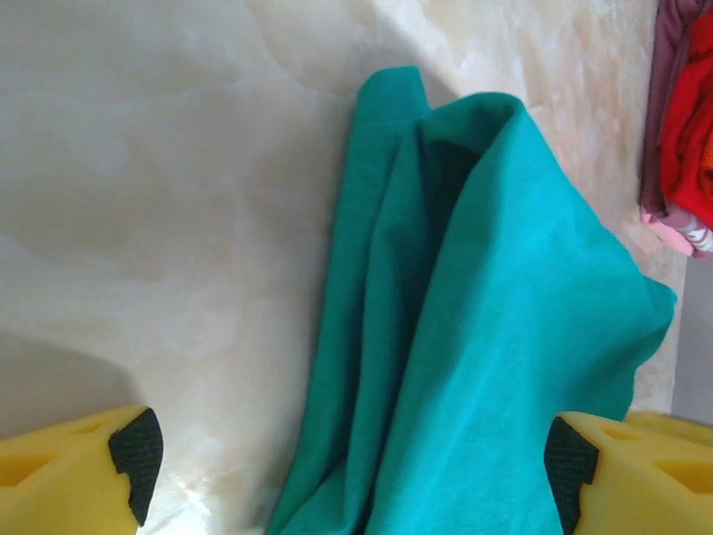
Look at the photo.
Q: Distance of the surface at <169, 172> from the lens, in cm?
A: 9.9
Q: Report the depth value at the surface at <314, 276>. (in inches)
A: 5.1
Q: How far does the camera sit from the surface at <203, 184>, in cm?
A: 10.4
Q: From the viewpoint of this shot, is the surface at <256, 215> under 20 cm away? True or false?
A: True.
